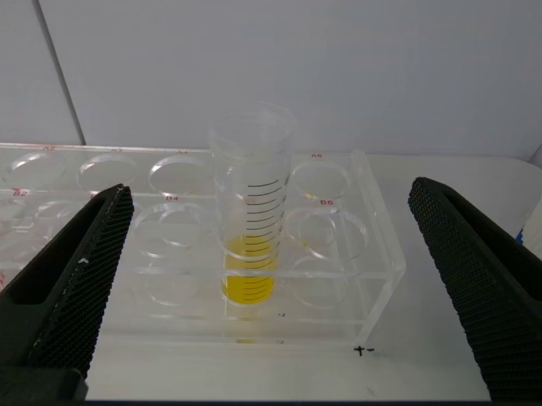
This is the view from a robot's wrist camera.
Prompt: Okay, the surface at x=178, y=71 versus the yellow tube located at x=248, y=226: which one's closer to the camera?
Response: the yellow tube located at x=248, y=226

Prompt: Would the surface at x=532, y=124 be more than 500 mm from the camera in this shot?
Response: no

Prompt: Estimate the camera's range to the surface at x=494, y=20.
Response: 261 mm

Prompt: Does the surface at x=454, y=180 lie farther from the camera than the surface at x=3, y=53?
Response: yes

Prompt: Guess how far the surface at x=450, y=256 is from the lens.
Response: 105 mm

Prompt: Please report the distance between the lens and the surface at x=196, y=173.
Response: 283 mm

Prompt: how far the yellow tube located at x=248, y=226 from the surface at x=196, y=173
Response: 149 mm

